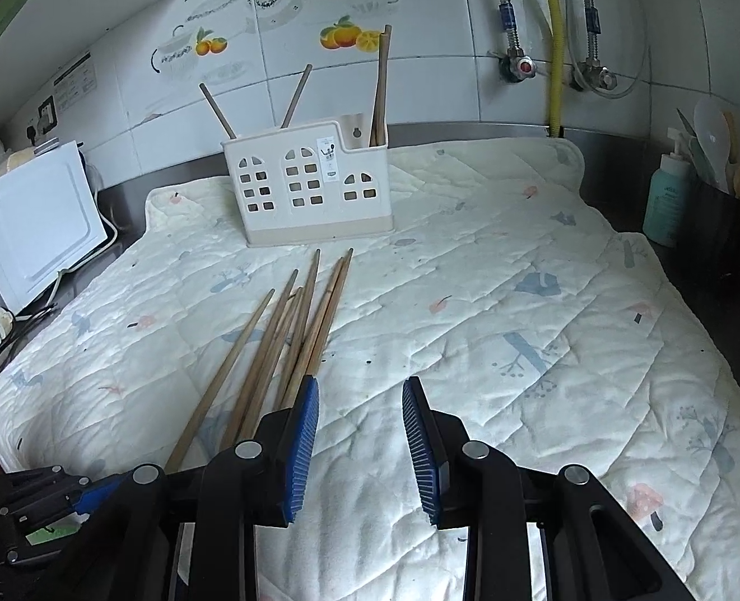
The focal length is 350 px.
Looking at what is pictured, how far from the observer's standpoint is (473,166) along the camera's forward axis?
0.47 m

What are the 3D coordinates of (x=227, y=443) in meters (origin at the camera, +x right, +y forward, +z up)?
(-0.085, 0.182, -0.086)

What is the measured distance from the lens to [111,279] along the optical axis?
415 millimetres

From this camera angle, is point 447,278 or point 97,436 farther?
point 447,278

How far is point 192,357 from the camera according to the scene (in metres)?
0.26

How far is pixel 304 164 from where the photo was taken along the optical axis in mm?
359

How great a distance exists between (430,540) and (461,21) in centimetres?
58.9

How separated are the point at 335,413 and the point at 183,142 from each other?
59.6 cm

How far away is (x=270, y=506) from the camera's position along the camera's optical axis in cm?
6.4

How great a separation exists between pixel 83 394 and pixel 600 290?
47.3cm

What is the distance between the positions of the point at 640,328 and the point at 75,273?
2.836 ft

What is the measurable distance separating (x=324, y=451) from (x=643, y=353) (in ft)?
0.77

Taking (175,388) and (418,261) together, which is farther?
(418,261)

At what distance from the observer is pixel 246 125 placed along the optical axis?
51.0cm

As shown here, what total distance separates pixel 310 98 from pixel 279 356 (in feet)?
1.41

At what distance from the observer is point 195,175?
1.793ft

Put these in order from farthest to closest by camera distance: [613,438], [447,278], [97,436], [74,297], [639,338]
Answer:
[74,297]
[447,278]
[639,338]
[97,436]
[613,438]

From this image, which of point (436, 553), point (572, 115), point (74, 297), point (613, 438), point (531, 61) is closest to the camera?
point (436, 553)

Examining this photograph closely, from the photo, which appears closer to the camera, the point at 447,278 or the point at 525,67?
the point at 447,278

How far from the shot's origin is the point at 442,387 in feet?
0.68

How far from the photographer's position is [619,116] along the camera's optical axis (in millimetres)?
398

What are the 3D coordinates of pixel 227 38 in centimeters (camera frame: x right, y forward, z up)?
(-23.4, 41.5, 43.9)

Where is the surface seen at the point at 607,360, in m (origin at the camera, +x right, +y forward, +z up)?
(0.167, 0.197, -0.042)
